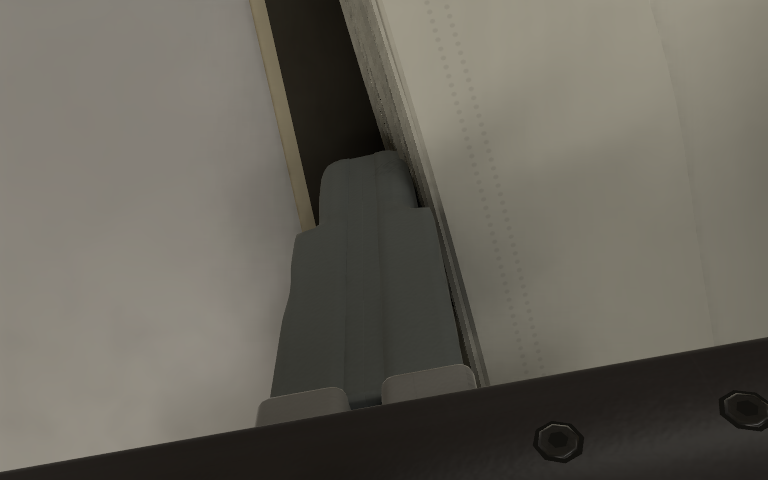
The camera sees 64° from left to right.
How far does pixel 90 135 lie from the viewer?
0.524ft

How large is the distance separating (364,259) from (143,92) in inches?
3.49

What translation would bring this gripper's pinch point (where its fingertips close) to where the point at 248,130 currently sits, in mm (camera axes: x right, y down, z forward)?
(-34, -21, 11)

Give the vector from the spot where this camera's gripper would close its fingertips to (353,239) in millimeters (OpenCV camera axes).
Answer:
(-4, 9, -37)

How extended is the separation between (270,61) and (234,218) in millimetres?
43

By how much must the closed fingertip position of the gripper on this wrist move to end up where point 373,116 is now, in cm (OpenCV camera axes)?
(-0.1, -2.4, 1.2)

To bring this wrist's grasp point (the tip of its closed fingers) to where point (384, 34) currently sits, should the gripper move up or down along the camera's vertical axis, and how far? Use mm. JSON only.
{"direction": "up", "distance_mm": 31}

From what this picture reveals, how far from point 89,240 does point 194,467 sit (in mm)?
115

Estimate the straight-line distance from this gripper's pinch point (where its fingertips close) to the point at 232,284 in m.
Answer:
0.047

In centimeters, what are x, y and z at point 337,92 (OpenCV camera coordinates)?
(-1.2, -3.9, 16.3)

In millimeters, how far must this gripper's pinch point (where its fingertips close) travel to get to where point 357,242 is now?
40

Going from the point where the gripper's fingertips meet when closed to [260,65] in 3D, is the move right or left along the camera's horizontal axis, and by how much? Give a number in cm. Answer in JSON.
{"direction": "left", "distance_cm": 3.1}

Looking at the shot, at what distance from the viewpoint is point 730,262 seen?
132mm

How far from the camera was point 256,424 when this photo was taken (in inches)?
3.20

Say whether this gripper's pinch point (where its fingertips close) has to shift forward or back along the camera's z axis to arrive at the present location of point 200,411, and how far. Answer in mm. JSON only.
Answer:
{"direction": "forward", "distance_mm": 18}

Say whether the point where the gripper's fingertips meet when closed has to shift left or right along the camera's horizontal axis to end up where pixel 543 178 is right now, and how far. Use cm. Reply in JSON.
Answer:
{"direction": "right", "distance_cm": 3.5}

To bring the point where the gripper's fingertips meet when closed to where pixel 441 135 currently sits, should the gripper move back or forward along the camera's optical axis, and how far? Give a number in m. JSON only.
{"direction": "back", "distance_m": 0.033}

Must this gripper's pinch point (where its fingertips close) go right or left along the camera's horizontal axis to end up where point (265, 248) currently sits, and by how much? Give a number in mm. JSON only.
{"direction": "left", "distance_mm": 30}

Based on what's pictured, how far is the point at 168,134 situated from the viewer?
162 millimetres

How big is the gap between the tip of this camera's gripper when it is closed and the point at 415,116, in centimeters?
3.7
